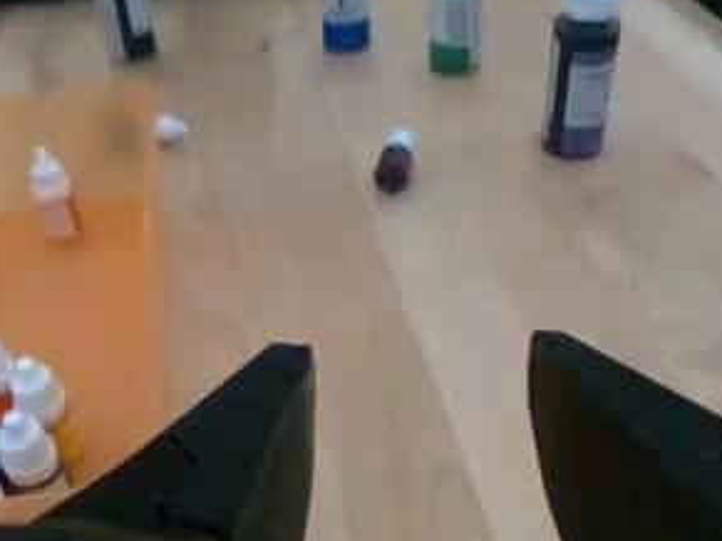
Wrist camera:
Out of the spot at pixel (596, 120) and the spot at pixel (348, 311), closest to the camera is the spot at pixel (348, 311).
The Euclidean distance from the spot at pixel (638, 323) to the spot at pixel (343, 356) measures 12.6 centimeters.
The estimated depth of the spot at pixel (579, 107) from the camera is 42.4 centimeters.
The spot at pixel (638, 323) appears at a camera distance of 34.2 centimeters.
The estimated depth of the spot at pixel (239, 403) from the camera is 8.1 centimeters.
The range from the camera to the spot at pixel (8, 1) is 64.9 centimeters.
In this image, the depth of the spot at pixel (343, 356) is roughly 33.4 centimeters.
